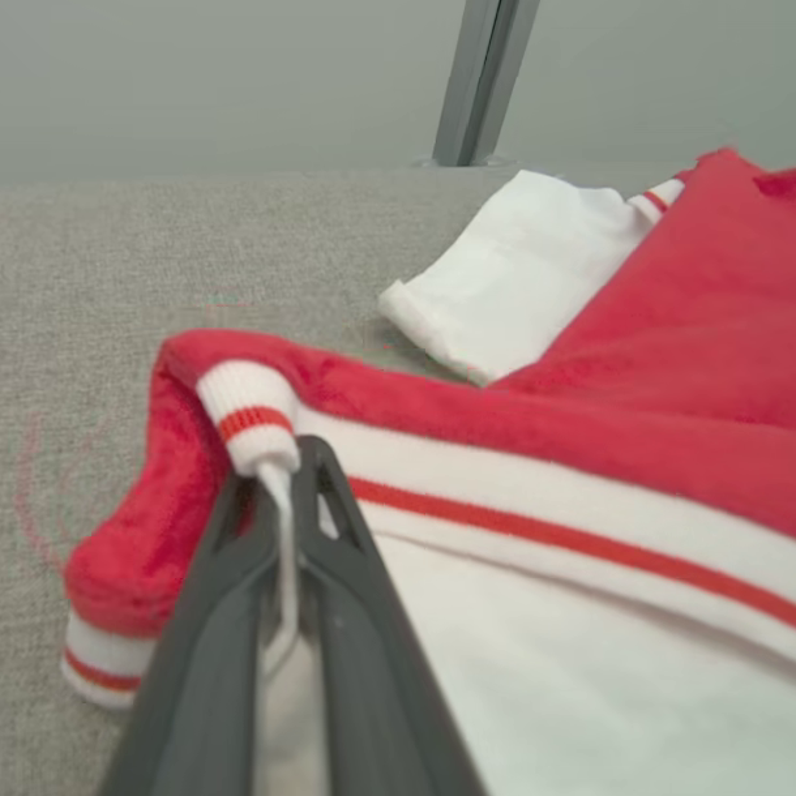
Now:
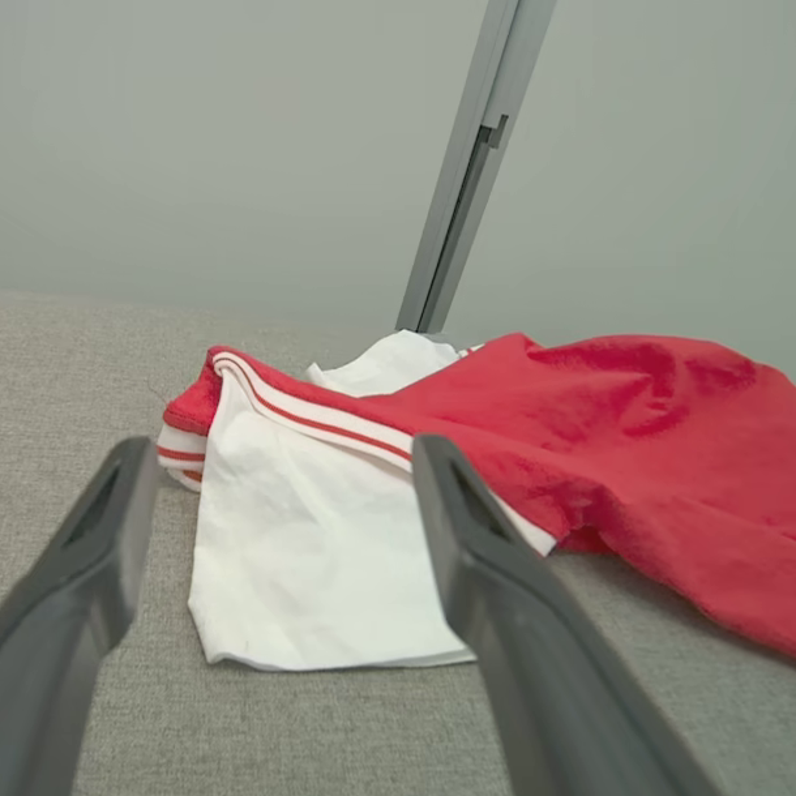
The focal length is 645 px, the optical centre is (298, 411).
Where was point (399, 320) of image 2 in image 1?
[437, 146]
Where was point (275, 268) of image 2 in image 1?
[257, 92]
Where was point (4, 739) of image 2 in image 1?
out of view
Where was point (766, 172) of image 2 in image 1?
out of view
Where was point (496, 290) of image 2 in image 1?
[564, 83]
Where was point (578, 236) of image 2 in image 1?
out of view
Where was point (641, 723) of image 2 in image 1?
on the gripper
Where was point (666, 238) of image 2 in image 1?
out of view
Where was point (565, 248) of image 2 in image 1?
[661, 7]
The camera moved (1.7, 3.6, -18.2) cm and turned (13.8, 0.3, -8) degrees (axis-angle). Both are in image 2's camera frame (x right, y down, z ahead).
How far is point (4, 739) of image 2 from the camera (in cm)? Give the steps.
Match in image 1: out of view, so can't triangulate
Estimated depth: about 5.9 cm
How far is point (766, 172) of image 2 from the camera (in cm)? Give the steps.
Match in image 1: out of view, so can't triangulate
Estimated depth: about 74.9 cm
